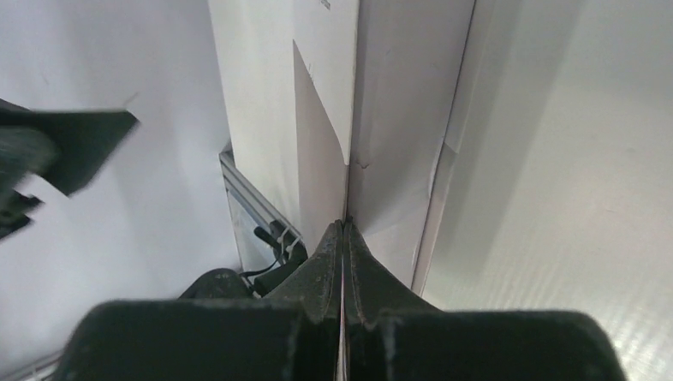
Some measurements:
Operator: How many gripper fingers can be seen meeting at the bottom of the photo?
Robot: Two gripper fingers can be seen there.
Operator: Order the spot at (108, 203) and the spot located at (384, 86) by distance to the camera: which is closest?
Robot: The spot located at (384, 86)
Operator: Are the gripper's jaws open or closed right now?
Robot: The gripper looks closed, with its tips brought together.
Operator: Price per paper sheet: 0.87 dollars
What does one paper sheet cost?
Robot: One paper sheet costs 0.87 dollars.
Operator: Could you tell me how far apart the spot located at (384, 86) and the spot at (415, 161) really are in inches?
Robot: 1.9 inches
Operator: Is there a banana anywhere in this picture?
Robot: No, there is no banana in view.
